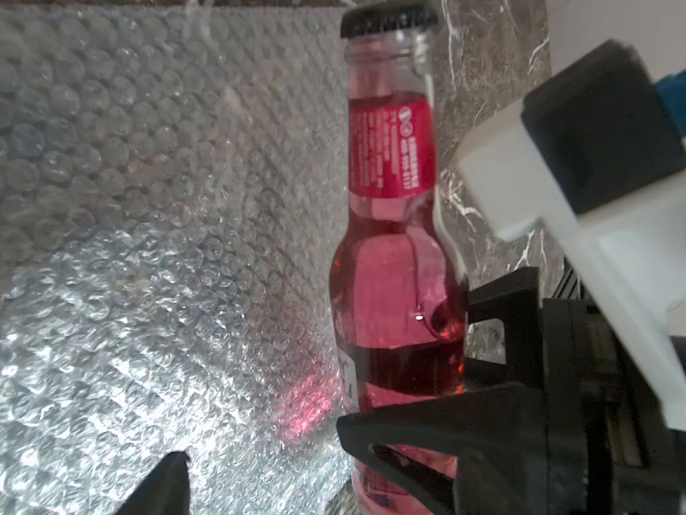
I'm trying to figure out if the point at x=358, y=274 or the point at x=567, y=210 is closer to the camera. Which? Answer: The point at x=567, y=210.
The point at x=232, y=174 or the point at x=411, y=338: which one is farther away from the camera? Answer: The point at x=232, y=174.
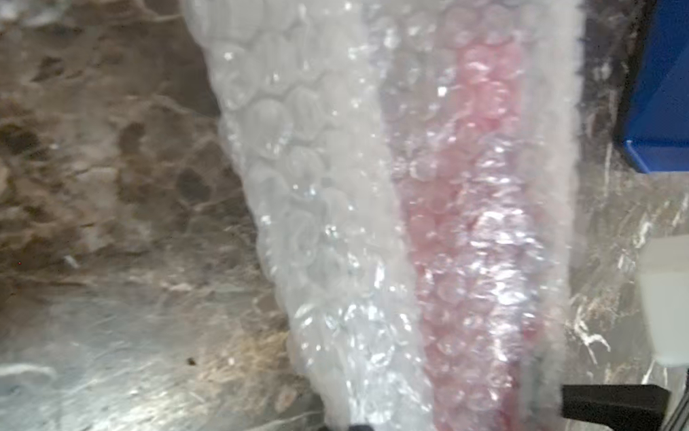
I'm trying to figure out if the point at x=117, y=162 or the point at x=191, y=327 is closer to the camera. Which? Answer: The point at x=117, y=162.
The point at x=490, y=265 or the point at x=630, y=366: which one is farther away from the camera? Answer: The point at x=630, y=366.
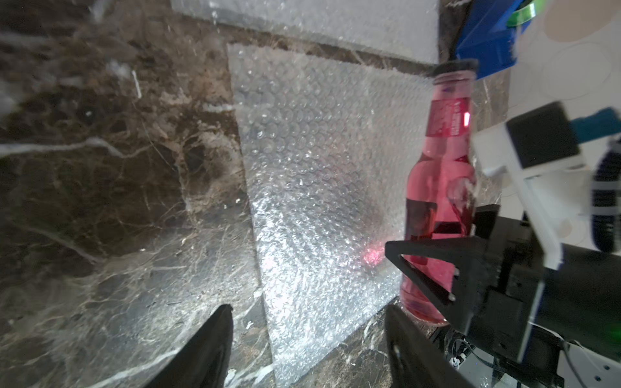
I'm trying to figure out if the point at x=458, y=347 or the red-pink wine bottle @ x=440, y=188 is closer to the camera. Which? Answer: The red-pink wine bottle @ x=440, y=188.
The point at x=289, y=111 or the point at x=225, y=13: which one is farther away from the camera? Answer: The point at x=289, y=111.
